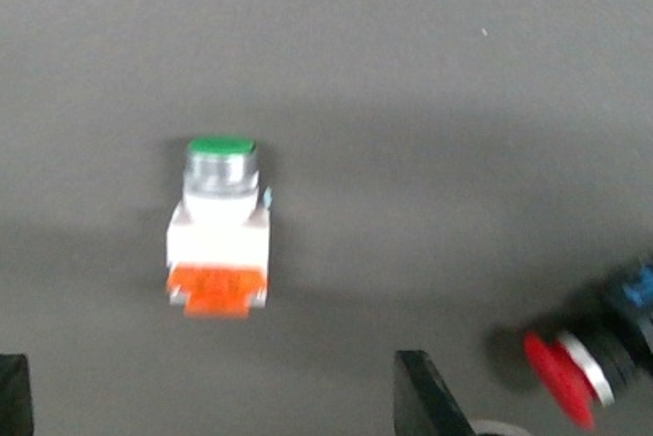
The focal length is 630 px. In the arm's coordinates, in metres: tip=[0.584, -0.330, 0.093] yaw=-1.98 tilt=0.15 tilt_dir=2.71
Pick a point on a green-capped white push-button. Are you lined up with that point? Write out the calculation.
Green-capped white push-button: at (219, 229)
Spot straight below the gripper: (226, 286)
Error right in the image ≈ -0.003 m
Error up in the image ≈ 0.022 m
Image right, in the arm's axes = (cos(yaw), sin(yaw)) = (cos(-1.98), sin(-1.98)) = (-0.398, -0.917)
Image up, in the arm's axes = (-sin(yaw), cos(yaw)) = (0.917, -0.398)
Move = error right × image right + error up × image up = -0.003 × (-0.398, -0.917) + 0.022 × (0.917, -0.398) = (0.021, -0.006) m
Target = tip + move = (0.584, -0.330) + (0.021, -0.006) = (0.605, -0.336) m
Length of the move = √(0.021² + (-0.006)²) = 0.022 m
Lined up (within 0.02 m)? 0.022 ≥ 0.02, so no
